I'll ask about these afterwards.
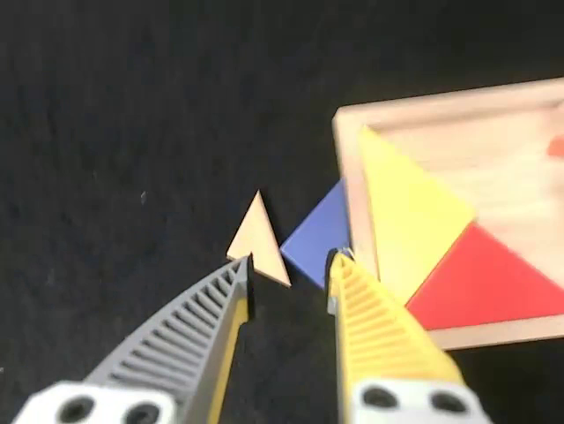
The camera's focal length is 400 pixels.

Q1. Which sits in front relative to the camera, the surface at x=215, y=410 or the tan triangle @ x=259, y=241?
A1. Looking at the surface at x=215, y=410 and the tan triangle @ x=259, y=241, the camera sits closer to the surface at x=215, y=410.

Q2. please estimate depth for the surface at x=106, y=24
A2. The depth of the surface at x=106, y=24 is 20.8 cm.

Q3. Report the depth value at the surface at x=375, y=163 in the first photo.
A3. From the look of it, the surface at x=375, y=163 in the first photo is 19.3 cm from the camera.

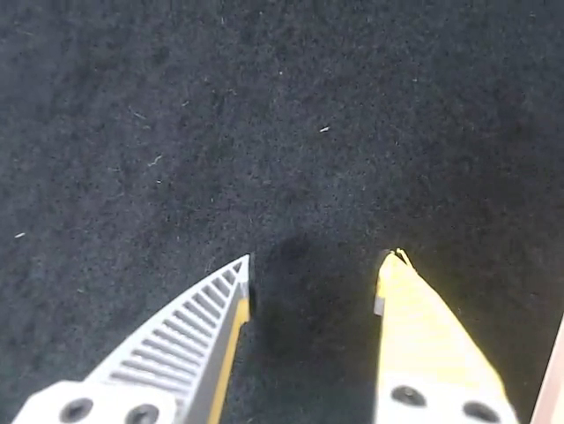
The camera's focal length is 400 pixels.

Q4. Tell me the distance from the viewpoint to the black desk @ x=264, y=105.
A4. The distance from the camera to the black desk @ x=264, y=105 is 14.9 cm.

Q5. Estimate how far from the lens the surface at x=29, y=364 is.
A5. Measured from the camera, the surface at x=29, y=364 is 13.8 cm away.

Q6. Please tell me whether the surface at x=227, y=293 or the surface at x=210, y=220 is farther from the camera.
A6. Between the surface at x=227, y=293 and the surface at x=210, y=220, the one lying at greater depth is the surface at x=210, y=220.

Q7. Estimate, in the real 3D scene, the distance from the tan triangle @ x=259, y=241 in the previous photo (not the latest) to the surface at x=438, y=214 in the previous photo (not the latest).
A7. Measured in 3D, the distance from the tan triangle @ x=259, y=241 in the previous photo (not the latest) to the surface at x=438, y=214 in the previous photo (not the latest) is 8.7 cm.

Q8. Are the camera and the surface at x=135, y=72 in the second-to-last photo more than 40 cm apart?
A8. No.

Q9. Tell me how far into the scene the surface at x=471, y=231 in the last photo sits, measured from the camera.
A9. The distance between the lens and the surface at x=471, y=231 in the last photo is 14.9 cm.

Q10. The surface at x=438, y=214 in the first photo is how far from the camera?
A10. The surface at x=438, y=214 in the first photo has a depth from the camera of 19.1 cm.

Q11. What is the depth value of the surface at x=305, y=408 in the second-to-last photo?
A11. The camera depth at the surface at x=305, y=408 in the second-to-last photo is 20.1 cm.

